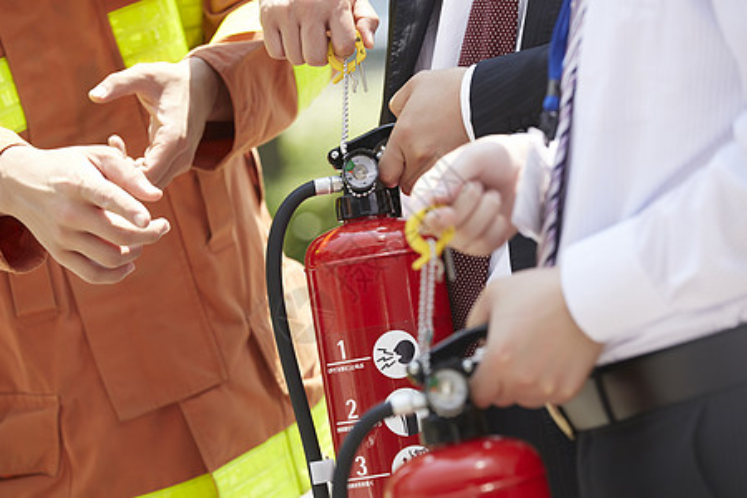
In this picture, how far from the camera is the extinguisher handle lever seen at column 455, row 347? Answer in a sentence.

Measured from the camera, the extinguisher handle lever seen at column 455, row 347 is 50.9 in away.

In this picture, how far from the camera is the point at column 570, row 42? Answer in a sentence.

Measured from the camera, the point at column 570, row 42 is 53.3 in away.

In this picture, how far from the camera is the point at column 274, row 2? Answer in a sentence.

Measured from the camera, the point at column 274, row 2 is 68.3 in away.

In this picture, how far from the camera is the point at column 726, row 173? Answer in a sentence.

Measured from the camera, the point at column 726, row 173 is 47.4 in away.

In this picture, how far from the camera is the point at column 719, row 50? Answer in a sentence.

Measured from the camera, the point at column 719, row 50 is 49.5 in away.

